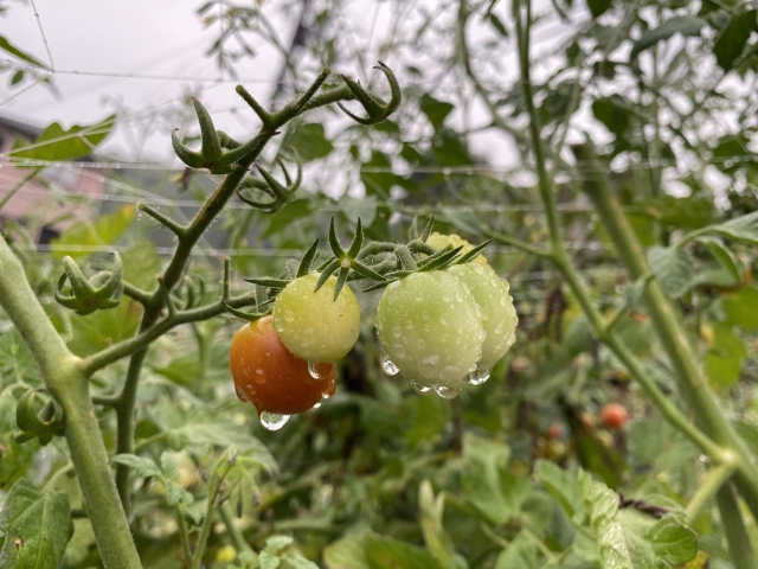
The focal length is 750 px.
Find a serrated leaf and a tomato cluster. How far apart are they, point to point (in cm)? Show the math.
Serrated leaf: at (64, 142), depth ≈ 30.9 cm
Tomato cluster: at (405, 324), depth ≈ 18.2 cm
Difference across the image ≈ 15.1 cm
Depth difference = 30.9 - 18.2 = 12.7 cm
Total distance = √(difference across the image² + depth difference²) = √(15.1² + 12.7²) = 19.7 cm
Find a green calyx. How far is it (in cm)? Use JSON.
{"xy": [91, 288], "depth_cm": 20.3}
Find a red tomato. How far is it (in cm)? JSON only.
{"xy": [275, 372], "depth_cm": 20.3}
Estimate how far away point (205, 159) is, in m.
0.178
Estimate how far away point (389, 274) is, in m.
0.189
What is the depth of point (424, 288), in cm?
18.2
